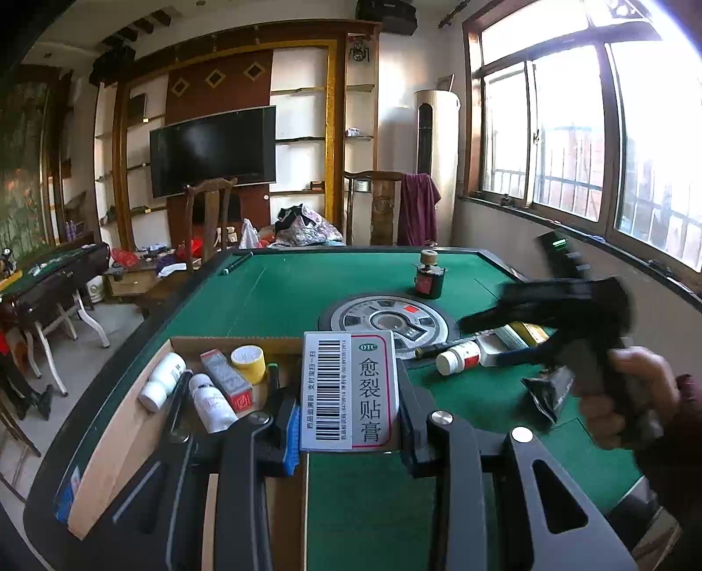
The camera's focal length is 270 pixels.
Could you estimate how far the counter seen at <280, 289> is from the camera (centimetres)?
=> ~54.6 centimetres
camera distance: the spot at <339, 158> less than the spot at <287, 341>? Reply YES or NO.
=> NO
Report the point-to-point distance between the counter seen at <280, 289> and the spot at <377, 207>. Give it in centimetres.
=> ~102.9 centimetres
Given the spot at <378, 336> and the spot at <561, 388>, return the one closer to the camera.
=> the spot at <378, 336>
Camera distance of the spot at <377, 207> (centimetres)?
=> ~141.6 centimetres
